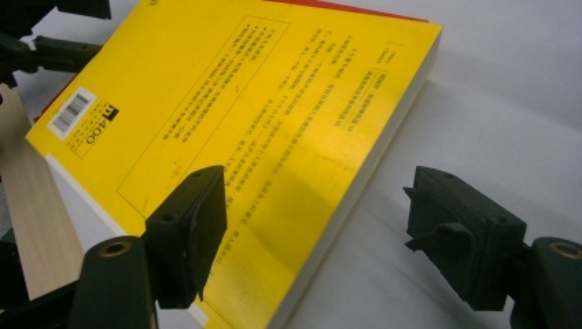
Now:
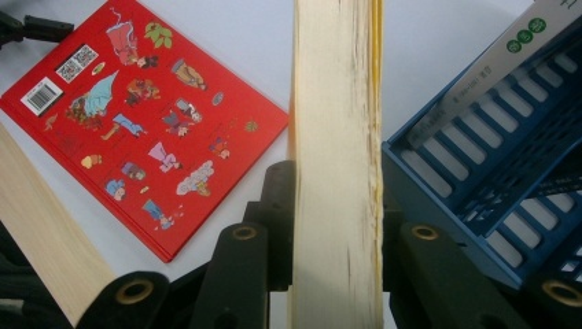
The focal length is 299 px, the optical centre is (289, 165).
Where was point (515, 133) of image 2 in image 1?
out of view
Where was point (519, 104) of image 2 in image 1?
out of view
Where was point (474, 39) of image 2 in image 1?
out of view
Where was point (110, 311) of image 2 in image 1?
on the gripper
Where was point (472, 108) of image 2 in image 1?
out of view
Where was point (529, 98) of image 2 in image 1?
out of view
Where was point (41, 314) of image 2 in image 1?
out of view
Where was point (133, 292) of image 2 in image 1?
on the gripper
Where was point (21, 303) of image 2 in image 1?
out of view
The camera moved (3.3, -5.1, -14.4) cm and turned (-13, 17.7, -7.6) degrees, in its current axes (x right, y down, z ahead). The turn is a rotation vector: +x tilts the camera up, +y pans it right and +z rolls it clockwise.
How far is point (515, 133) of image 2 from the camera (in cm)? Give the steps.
In image 1: out of view, so can't triangulate
Depth ≈ 28.4 cm
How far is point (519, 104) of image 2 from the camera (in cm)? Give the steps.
In image 1: out of view, so can't triangulate
Depth ≈ 29.1 cm
